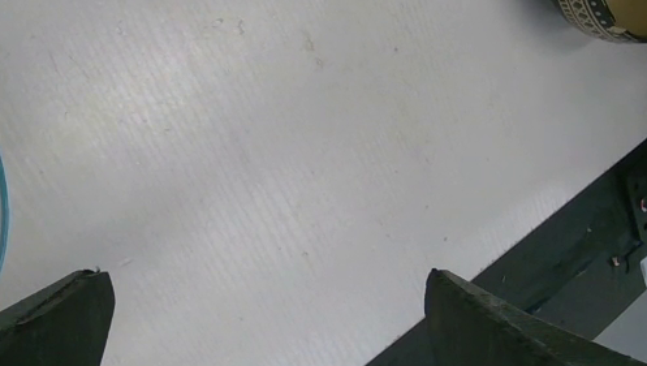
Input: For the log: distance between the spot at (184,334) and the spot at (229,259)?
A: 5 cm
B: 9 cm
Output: A: 5 cm
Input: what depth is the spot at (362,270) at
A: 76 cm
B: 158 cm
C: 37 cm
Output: C: 37 cm
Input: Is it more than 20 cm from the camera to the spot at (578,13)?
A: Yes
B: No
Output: A: Yes
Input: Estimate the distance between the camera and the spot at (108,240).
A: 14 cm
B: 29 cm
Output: B: 29 cm
